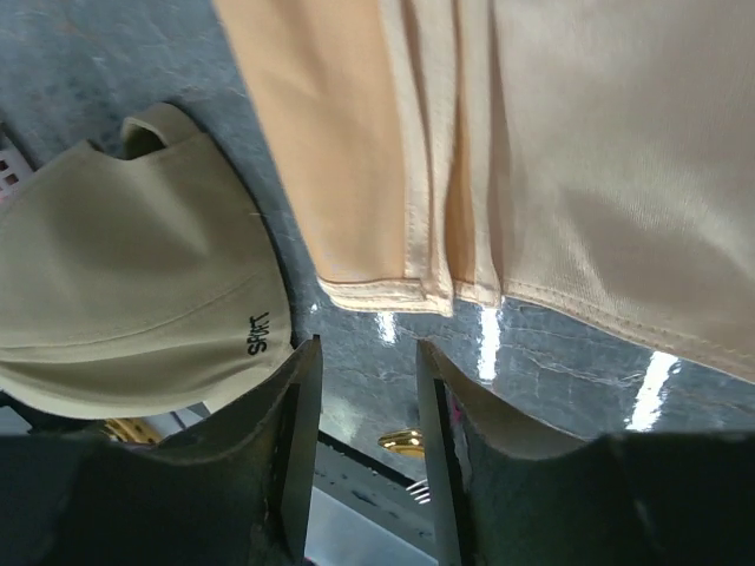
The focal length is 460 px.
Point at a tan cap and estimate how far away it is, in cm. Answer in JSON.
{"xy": [145, 303], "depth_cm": 19.8}
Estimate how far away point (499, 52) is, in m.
0.11
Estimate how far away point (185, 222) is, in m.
0.20
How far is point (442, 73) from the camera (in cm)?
12.2
